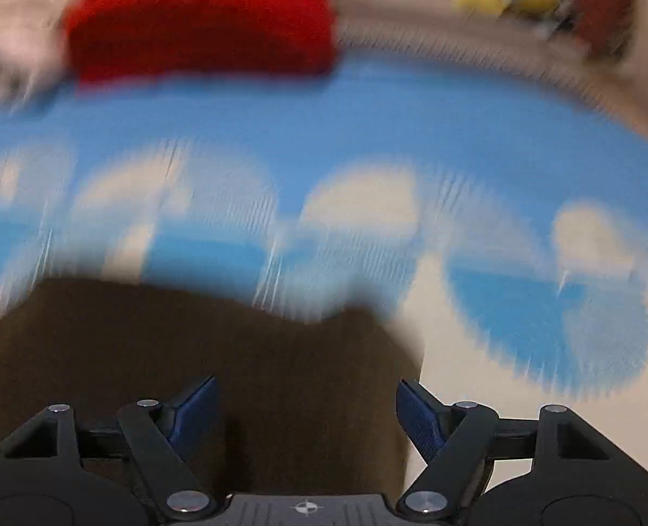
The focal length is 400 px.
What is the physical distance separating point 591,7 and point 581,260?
110.9cm

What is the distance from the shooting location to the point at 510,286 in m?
0.379

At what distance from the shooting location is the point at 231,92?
71.7cm

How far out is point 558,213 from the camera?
482 mm

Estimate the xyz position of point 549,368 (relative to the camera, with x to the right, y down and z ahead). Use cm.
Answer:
(19.9, 8.9, 30.9)

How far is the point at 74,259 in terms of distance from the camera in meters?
0.378

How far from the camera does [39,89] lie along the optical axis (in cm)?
69.1

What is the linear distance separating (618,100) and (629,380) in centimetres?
103.6

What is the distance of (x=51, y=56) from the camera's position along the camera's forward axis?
2.210 ft

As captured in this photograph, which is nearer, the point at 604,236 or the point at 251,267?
the point at 251,267

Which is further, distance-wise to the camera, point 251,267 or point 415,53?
point 415,53

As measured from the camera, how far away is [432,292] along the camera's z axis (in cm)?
36.7

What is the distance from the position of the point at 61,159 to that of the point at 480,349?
63.3 cm

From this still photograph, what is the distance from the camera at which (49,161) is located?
53.4cm

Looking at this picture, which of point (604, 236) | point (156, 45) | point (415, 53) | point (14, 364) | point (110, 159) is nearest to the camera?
point (14, 364)

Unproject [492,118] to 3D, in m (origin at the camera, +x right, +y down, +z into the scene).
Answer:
(0.323, -0.278, 0.696)

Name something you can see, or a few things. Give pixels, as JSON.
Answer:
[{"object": "pants", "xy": [183, 360]}]

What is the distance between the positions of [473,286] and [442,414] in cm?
30.3
